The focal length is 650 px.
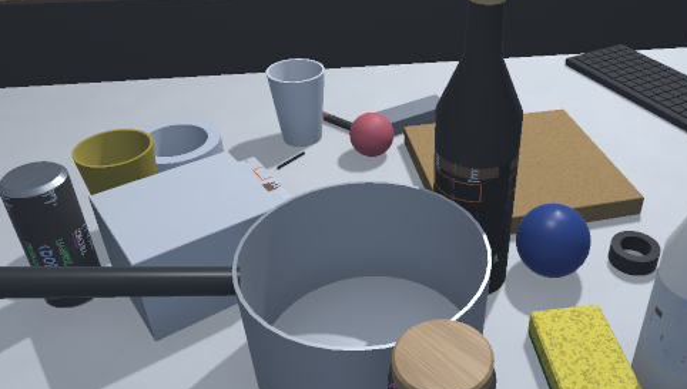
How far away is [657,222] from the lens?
0.697 metres

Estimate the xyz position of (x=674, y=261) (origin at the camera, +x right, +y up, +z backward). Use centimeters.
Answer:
(24.0, -4.9, -44.3)

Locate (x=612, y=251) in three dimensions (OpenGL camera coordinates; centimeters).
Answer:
(27.8, -5.9, -64.3)

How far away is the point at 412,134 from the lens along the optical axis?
84.0 cm

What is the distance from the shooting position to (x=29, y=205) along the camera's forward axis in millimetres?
585

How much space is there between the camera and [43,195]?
585 mm

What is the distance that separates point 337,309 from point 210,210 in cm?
14.8

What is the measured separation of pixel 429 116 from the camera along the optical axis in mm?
901

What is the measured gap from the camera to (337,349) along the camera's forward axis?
436 mm

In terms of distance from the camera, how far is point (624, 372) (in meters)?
0.506

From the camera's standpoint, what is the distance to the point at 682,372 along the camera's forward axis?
0.482m

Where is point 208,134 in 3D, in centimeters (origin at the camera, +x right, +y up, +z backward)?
(-15.9, 7.3, -81.8)

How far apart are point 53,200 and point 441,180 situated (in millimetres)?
328

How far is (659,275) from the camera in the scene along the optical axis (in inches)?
18.44
